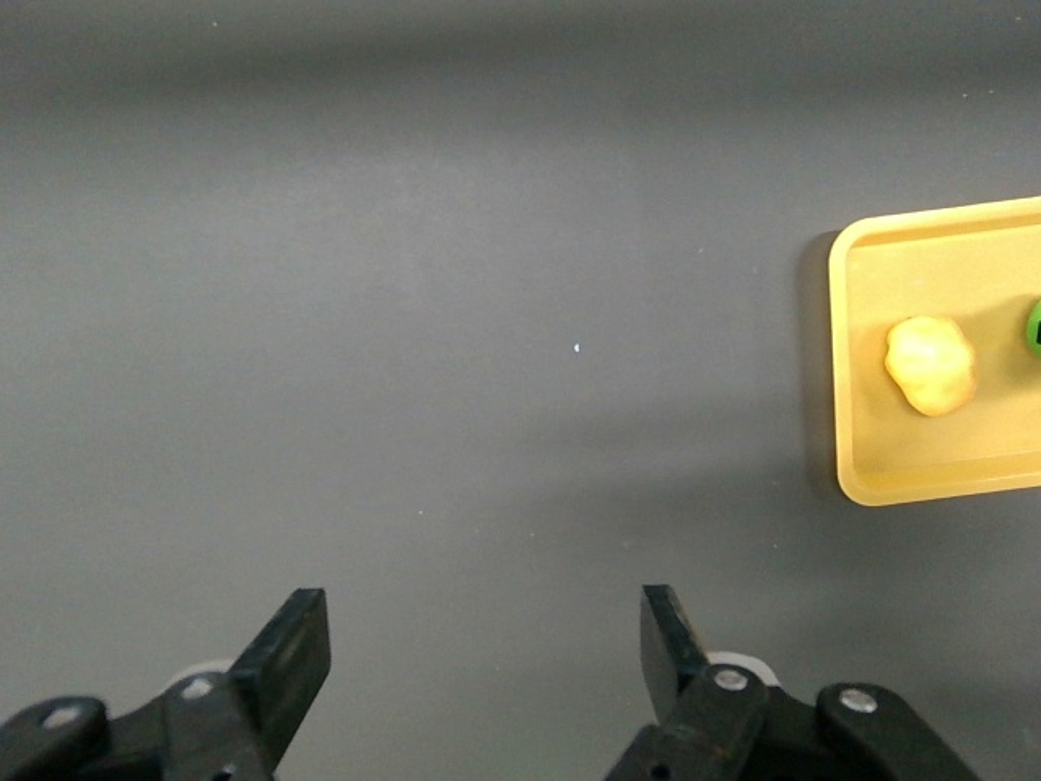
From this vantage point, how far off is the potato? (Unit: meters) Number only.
0.542
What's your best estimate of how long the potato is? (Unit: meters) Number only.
0.089
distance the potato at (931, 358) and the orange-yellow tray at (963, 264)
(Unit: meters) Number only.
0.111
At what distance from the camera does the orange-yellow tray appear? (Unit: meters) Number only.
0.578
